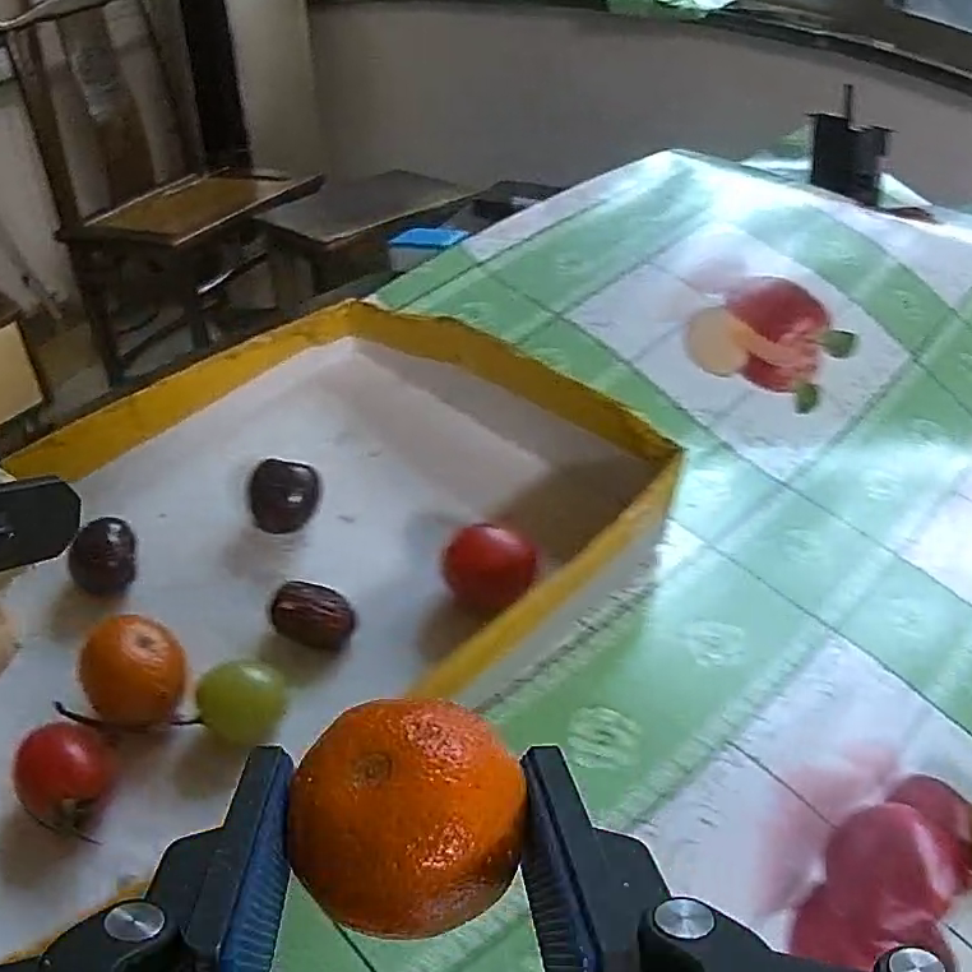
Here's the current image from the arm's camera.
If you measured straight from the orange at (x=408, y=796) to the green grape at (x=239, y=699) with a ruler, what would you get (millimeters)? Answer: Around 139 mm, point to point.
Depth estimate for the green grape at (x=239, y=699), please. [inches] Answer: Around 9 in.
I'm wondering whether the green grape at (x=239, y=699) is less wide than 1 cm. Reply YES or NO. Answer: NO
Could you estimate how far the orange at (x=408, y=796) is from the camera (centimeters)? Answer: The orange at (x=408, y=796) sits about 10 cm away.
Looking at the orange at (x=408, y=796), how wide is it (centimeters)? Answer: Close to 3 cm.
